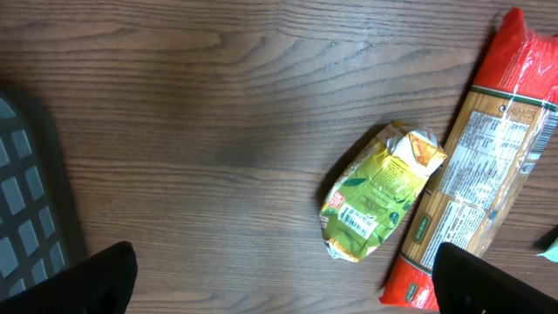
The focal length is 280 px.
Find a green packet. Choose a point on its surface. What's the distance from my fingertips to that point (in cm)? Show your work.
Where the fingertips would meet: pixel (277, 258), depth ≈ 9.5 cm
Green packet: pixel (378, 186), depth ≈ 24.4 cm
Forward = object depth − fingertip depth = 24.4 − 9.5 = 14.9 cm
Right of the fingertips ≈ 8.6 cm
Down from the fingertips ≈ -0.9 cm
Straight-line distance = √(forward² + right² + down²) = √(14.9² + 8.6² + (-0.9)²) = 17.2 cm
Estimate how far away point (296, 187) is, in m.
0.294
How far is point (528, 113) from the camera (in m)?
0.228
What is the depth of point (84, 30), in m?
0.244
